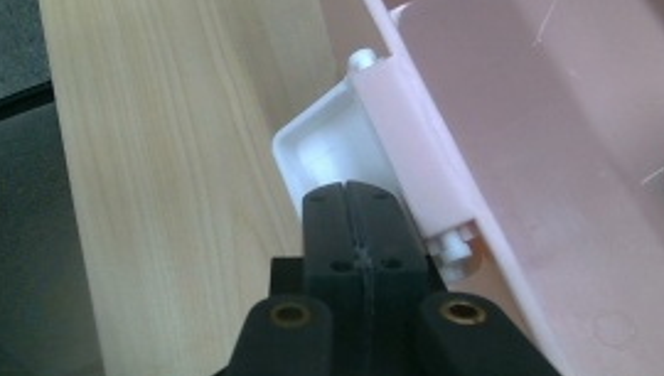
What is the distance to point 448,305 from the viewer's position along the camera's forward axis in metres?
0.076

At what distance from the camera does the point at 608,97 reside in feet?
0.717

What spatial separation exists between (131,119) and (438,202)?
0.635 ft

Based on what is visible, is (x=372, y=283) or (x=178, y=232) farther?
(x=178, y=232)

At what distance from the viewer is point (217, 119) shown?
0.790ft

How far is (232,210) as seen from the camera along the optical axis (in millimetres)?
228

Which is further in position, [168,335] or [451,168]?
[168,335]

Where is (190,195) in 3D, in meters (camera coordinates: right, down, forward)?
(-0.062, 0.003, 0.232)

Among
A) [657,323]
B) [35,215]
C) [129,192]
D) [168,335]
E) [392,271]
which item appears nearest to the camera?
[392,271]

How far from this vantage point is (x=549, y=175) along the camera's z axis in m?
0.213

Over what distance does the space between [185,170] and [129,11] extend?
0.094 metres

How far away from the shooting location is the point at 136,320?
0.219 metres

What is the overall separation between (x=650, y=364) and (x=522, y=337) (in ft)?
0.509

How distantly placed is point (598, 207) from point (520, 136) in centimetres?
4.0

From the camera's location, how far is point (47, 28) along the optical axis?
0.268 metres

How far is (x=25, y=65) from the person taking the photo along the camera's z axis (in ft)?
3.441

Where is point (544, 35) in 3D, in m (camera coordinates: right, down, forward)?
(0.088, -0.064, 0.229)
